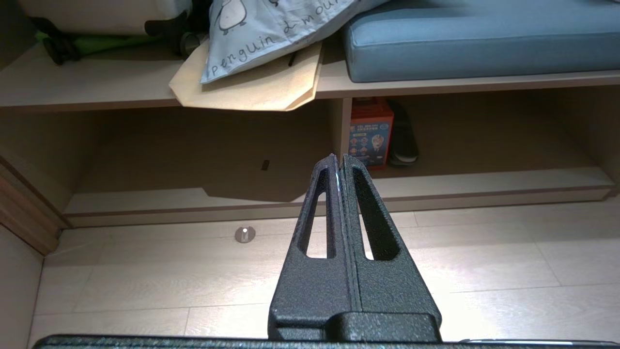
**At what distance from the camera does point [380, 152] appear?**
899 mm.

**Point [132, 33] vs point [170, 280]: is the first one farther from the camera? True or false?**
False.

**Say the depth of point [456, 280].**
791 mm.

